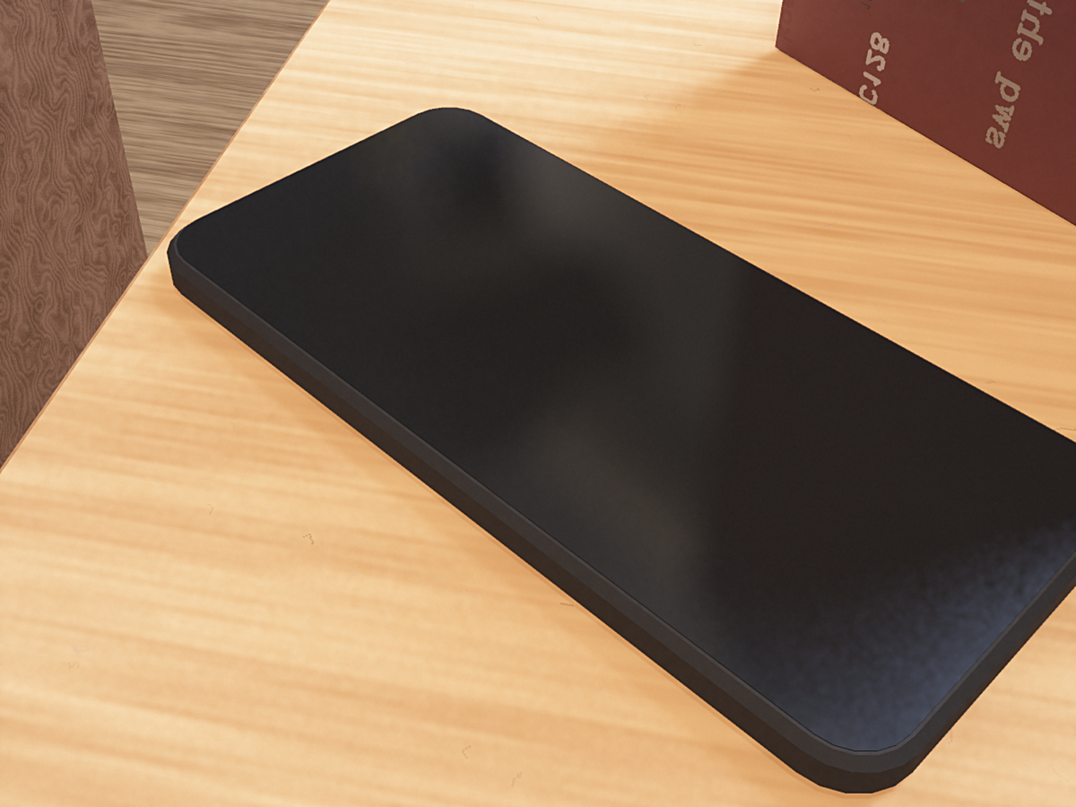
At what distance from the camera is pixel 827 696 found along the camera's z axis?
168 mm

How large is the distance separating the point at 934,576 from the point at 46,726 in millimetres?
121

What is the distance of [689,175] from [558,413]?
8.6cm

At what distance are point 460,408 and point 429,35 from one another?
0.452 ft

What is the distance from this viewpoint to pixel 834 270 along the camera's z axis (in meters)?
0.25

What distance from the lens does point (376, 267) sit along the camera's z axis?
231 mm

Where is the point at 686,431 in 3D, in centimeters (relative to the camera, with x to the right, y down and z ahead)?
(2.3, 0.4, 20.3)

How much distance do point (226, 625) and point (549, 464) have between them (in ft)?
0.17

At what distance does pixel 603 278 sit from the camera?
0.23 m

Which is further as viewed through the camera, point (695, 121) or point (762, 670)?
point (695, 121)

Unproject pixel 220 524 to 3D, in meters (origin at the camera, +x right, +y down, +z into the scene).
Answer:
(-0.048, 0.018, 0.198)

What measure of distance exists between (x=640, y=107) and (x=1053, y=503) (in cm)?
13.6

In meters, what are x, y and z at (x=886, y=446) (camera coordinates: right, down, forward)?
(0.053, 0.007, 0.202)

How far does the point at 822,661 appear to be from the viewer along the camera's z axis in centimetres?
17.2

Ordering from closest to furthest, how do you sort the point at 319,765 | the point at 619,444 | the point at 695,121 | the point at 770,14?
the point at 319,765
the point at 619,444
the point at 695,121
the point at 770,14

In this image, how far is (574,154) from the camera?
27.5 cm

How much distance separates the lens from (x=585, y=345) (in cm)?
21.7

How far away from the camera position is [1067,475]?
0.650 ft

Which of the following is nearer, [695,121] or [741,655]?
[741,655]

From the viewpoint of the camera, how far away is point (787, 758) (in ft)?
0.55

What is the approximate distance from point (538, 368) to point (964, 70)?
0.391ft

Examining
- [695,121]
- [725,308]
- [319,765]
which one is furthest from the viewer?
[695,121]
